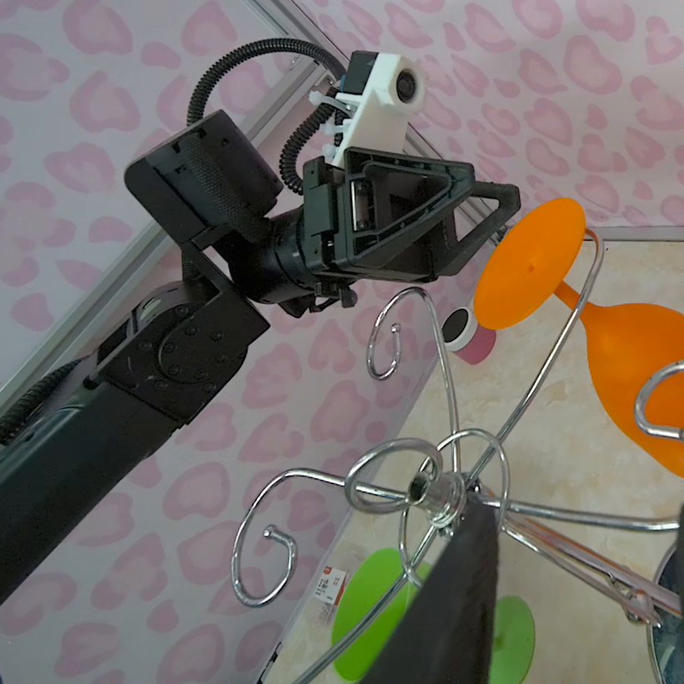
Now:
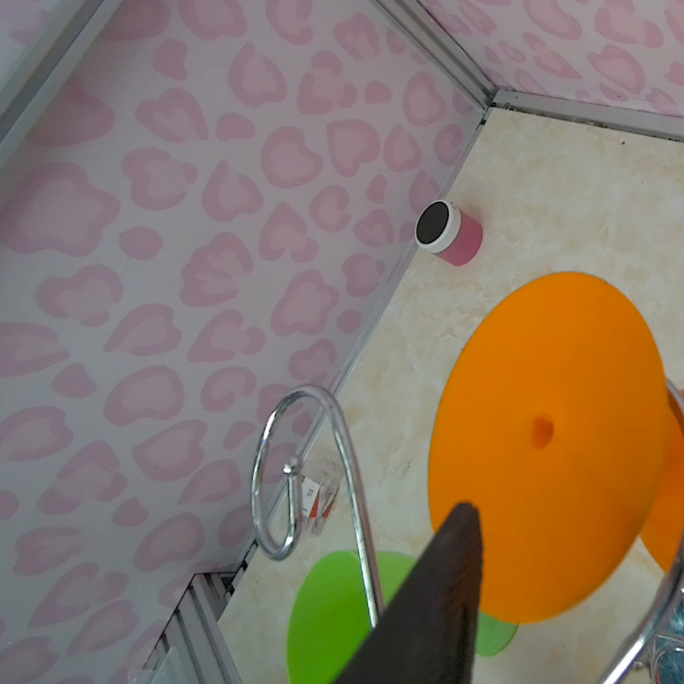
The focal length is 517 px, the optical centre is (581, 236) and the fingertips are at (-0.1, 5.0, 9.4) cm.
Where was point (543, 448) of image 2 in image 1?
[530, 274]
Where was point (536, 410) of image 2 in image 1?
[527, 253]
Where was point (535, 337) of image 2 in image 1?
[526, 231]
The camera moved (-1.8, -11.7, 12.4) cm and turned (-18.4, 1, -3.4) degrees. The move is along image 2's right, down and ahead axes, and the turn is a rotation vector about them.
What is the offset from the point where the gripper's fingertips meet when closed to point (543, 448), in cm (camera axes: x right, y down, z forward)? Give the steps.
Same point in image 1: (530, 274)
Lens distortion: small
Corrected for the turn = (530, 274) rotated by (18.4, -1, 3.4) degrees = (522, 102)
Parallax in y = 102 - 448 = -346 px
Pixels from centre = 102 - 236 = -134 px
Depth = (focal length * move down - pixels from centre * move ahead) / parallax = (517 * (-11.7) - (-134) * 12.4) / (-346) = (-6048.9 - (-1661.6)) / (-346) = -4387.3 / (-346) = 12.7 cm
Right of the camera: about -0.9 cm
Down from the camera: about 4.9 cm
Offset = (right, down, depth) - fingertips = (-0.9, 4.9, 12.7) - (-0.1, 5.0, 9.4) = (-0.8, -0.1, 3.3) cm
Would the fingertips close on that exact spot? no
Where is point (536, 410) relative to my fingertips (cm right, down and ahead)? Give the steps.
Same point in image 1: (527, 253)
Lens distortion: small
Corrected for the turn = (527, 253) rotated by (18.4, -1, 3.4) degrees = (519, 79)
Parallax in y = 79 - 410 = -331 px
Pixels from centre = 79 - 236 = -157 px
Depth = (focal length * move down - pixels from centre * move ahead) / parallax = (517 * (-11.7) - (-157) * 12.4) / (-331) = (-6048.9 - (-1946.8)) / (-331) = -4102.1 / (-331) = 12.4 cm
Right of the camera: about -1.1 cm
Down from the camera: about 3.9 cm
Offset = (right, down, depth) - fingertips = (-1.1, 3.9, 12.4) - (-0.1, 5.0, 9.4) = (-1.0, -1.1, 3.0) cm
Would the fingertips close on that exact spot? no
